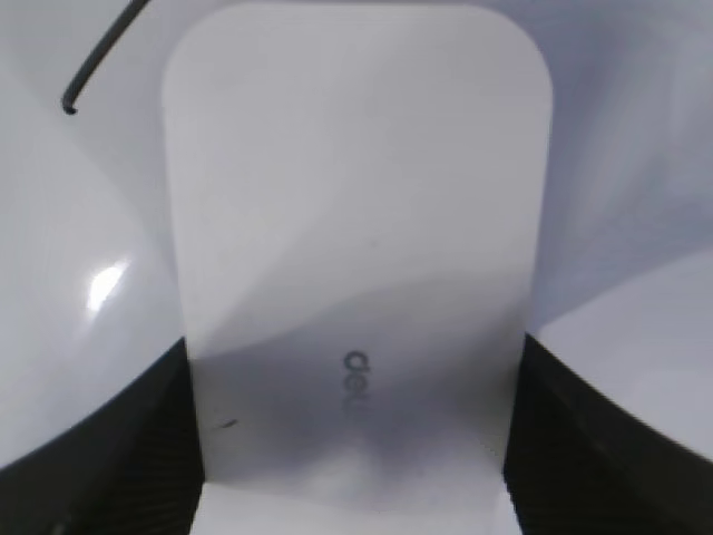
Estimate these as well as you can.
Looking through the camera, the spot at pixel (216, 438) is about 4.1 inches away.
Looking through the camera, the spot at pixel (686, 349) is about 6.0 inches away.
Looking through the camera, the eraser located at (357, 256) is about 3.6 inches away.
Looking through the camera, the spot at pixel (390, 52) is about 3.2 inches away.
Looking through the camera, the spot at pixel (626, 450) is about 2.9 inches away.
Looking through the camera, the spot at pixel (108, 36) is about 4.6 inches away.
